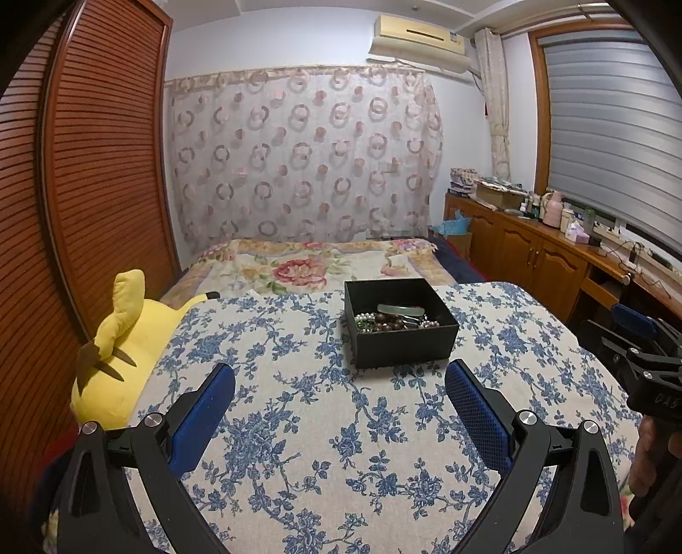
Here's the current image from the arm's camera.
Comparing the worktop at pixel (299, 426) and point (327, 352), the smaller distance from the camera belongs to the worktop at pixel (299, 426).
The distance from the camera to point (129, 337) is 443 mm.
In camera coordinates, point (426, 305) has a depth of 385 mm.
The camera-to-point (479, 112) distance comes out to 1807 mm.
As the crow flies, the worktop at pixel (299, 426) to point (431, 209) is 2382 mm.
